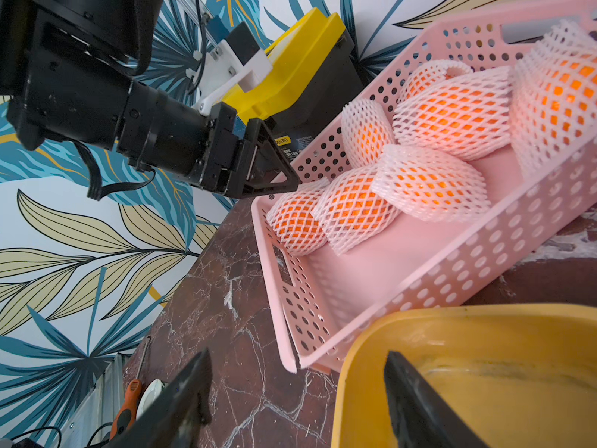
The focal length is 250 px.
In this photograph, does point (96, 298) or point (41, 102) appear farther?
point (96, 298)

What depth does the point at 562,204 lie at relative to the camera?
17.3 cm

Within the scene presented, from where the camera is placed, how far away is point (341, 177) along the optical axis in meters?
0.296

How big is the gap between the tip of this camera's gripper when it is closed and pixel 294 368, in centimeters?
9.3

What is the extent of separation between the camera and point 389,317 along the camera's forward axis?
0.166 m

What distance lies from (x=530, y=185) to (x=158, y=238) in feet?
2.234

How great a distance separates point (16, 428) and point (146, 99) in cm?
74.6

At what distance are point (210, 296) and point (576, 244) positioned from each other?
1.588ft

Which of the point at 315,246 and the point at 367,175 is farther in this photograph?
the point at 315,246

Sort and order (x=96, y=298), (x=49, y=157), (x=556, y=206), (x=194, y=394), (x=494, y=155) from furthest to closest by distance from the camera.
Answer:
(x=96, y=298), (x=49, y=157), (x=494, y=155), (x=556, y=206), (x=194, y=394)

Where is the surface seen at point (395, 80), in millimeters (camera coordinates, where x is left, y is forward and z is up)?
(-130, 337, 179)

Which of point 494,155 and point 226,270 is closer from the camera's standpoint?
point 494,155

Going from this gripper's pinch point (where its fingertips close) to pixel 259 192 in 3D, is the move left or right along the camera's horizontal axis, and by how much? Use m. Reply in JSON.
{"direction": "left", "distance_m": 0.035}

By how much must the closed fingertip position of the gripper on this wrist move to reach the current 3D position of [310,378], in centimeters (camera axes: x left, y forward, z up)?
(-1.3, 16.2, -9.7)

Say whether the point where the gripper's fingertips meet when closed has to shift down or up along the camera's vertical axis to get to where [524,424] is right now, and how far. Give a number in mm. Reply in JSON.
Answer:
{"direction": "down", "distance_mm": 62}

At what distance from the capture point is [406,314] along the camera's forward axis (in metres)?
0.163

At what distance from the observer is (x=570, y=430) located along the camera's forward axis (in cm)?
14.1

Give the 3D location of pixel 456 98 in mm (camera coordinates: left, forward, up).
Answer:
(-146, 232, 107)

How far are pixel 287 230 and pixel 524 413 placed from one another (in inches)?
9.73

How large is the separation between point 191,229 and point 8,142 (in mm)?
362

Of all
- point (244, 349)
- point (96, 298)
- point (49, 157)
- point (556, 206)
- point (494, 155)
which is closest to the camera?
point (556, 206)

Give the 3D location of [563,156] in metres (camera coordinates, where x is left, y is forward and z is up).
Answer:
(-0.153, 0.147, 0.036)

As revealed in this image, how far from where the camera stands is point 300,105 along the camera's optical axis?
35.5 centimetres

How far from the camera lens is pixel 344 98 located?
0.418 metres

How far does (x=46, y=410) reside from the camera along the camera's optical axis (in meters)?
0.541

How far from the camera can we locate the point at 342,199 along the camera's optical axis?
0.915ft

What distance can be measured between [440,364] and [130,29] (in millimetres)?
304
